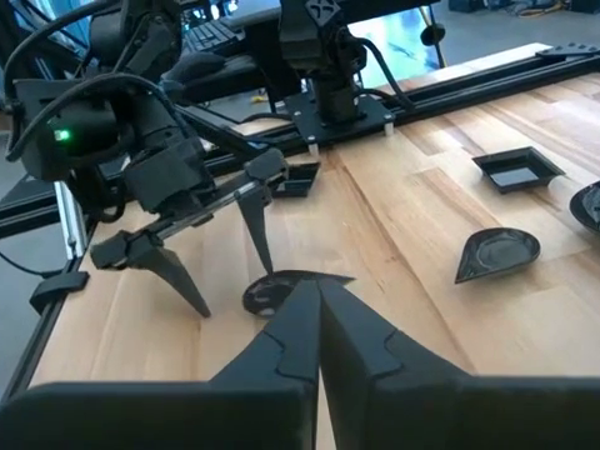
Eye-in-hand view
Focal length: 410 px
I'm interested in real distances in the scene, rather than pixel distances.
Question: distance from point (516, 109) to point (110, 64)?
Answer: 48.9 centimeters.

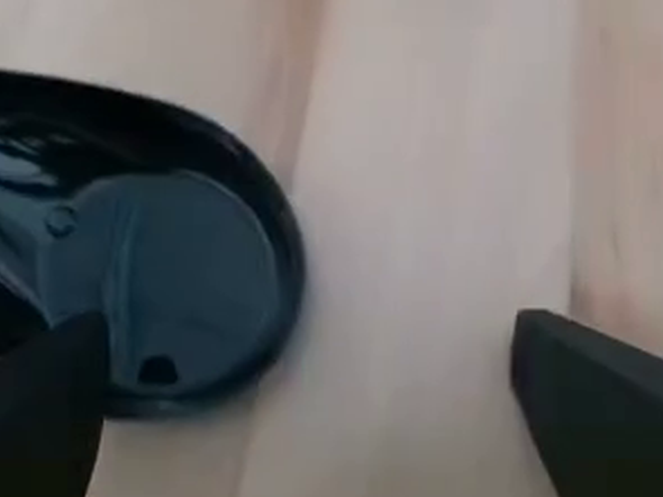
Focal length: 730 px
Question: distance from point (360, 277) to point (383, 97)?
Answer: 3.5 centimeters.

